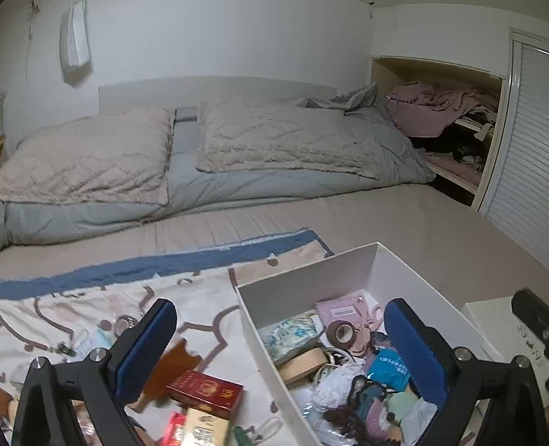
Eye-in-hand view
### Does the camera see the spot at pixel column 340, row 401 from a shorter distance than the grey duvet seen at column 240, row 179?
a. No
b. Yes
b.

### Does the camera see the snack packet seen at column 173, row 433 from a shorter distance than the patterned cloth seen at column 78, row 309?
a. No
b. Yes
b.

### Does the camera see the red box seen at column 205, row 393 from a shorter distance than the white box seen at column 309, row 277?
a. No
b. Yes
b.

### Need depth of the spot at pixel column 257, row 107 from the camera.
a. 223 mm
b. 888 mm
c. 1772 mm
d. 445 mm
b.

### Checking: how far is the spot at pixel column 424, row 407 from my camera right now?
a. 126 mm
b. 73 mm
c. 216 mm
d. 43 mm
c.

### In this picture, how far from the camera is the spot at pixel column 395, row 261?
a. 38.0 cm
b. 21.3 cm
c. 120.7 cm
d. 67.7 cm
a.

